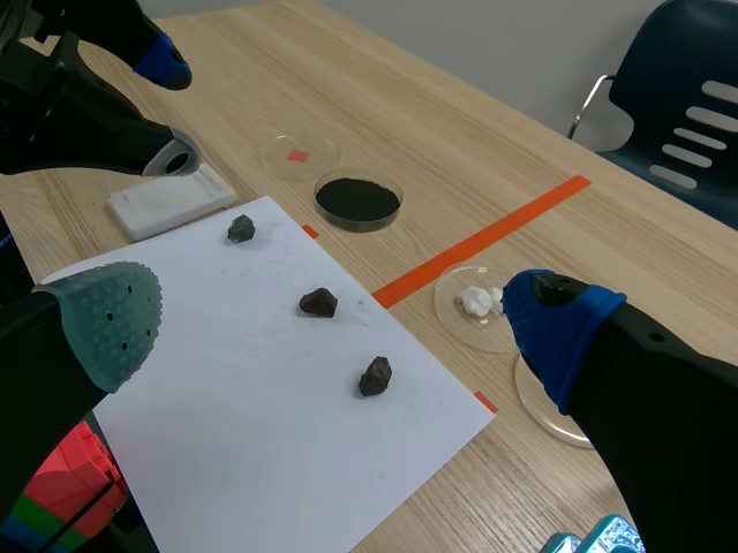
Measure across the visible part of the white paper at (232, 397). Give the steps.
Physical size: about 21.0 cm
Endpoints: (115, 452), (396, 322)
Size in the image = sqrt((396 - 115)^2 + (452 - 322)^2) = 310 px
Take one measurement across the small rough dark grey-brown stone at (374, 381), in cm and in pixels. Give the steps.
Physical size: about 2.8 cm
Endpoints: (364, 396), (388, 363)
Size in the image = sqrt((388 - 364)^2 + (396 - 363)^2) = 41 px
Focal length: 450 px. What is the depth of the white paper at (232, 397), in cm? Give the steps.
Depth = focal length * physical size / size in the image = 450 * 21.0 / 310 = 30.5 cm
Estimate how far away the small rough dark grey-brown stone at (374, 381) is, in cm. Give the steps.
Depth = focal length * physical size / size in the image = 450 * 2.8 / 41 = 30.7 cm
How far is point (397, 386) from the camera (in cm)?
32.5
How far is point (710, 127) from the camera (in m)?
1.007
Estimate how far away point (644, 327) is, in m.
0.080
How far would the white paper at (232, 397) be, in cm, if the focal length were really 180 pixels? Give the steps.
Depth = focal length * physical size / size in the image = 180 * 21.0 / 310 = 12.2 cm
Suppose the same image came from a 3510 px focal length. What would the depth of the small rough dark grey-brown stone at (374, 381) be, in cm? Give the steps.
Depth = focal length * physical size / size in the image = 3510 * 2.8 / 41 = 239.7 cm
